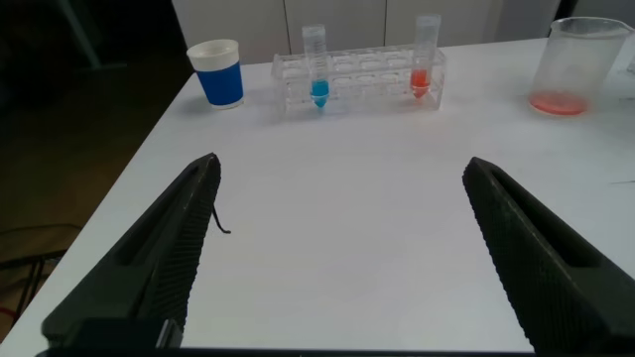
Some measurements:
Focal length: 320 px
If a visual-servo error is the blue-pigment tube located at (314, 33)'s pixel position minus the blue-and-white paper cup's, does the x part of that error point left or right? Right.
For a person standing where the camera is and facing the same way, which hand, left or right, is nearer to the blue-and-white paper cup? Left.
